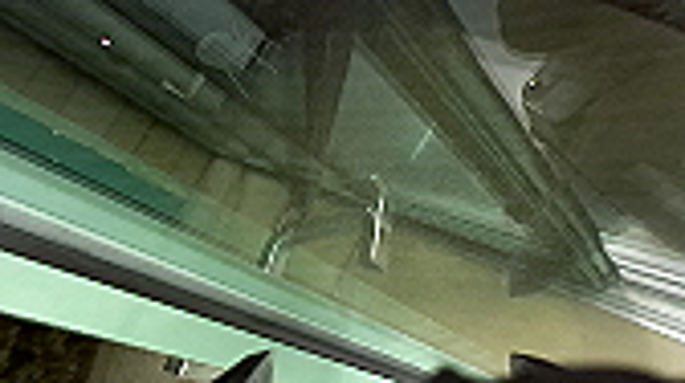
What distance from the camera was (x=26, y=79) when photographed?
0.626 ft

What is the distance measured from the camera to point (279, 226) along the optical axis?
0.315 metres

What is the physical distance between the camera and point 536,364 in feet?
0.351

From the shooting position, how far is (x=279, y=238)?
12.19 inches

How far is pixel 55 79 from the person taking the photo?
0.678 feet

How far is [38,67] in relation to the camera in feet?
0.660

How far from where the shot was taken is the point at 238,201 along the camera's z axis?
0.291m

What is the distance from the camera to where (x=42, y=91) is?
0.647ft
